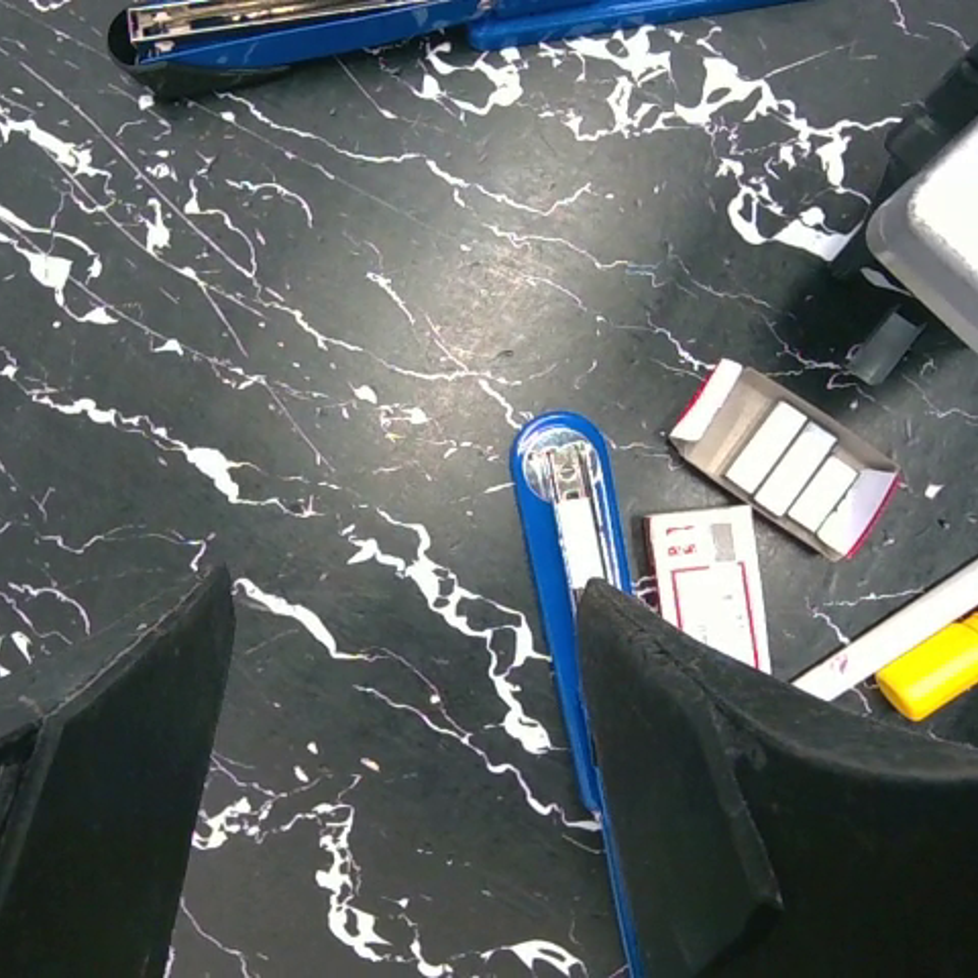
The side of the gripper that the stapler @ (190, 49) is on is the left.
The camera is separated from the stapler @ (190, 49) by 30.1 cm.
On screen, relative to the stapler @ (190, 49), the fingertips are lower.
